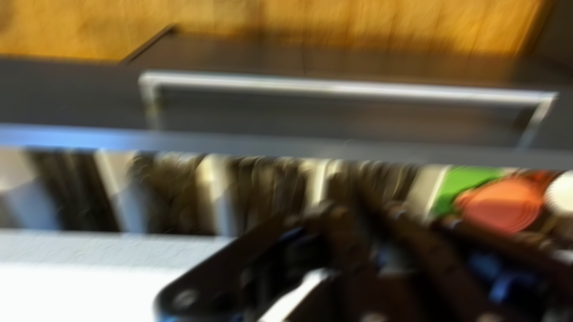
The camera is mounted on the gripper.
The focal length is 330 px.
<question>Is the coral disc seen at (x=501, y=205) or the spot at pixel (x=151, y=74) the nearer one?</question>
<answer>the spot at pixel (x=151, y=74)</answer>
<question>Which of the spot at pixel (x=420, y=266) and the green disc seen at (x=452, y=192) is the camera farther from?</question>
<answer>the green disc seen at (x=452, y=192)</answer>
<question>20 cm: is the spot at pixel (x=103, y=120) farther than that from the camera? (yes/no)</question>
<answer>yes</answer>
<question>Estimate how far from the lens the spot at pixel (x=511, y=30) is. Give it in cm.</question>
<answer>approximately 116 cm</answer>
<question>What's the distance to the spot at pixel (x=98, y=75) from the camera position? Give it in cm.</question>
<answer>approximately 35 cm</answer>
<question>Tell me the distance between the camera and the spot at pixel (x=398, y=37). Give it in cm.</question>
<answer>approximately 118 cm</answer>
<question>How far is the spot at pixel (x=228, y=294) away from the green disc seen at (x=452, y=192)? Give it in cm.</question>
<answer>approximately 40 cm</answer>
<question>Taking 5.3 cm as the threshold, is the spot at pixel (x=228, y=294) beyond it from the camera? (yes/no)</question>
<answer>yes</answer>
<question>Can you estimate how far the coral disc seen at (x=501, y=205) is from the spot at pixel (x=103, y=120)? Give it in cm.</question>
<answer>approximately 45 cm</answer>
